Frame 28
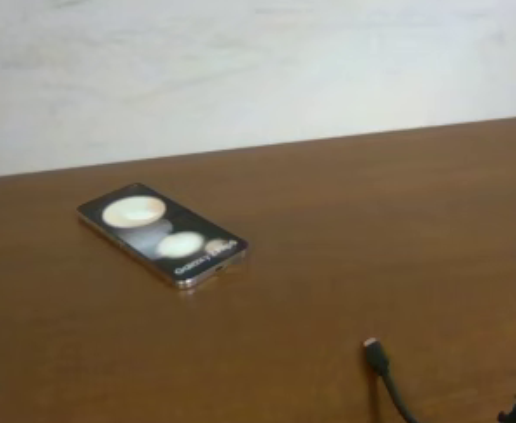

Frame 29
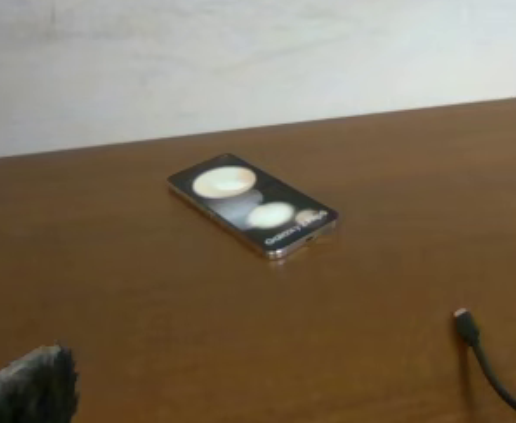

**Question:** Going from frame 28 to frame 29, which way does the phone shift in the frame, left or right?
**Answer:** right

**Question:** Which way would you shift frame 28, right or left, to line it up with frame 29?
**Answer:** right

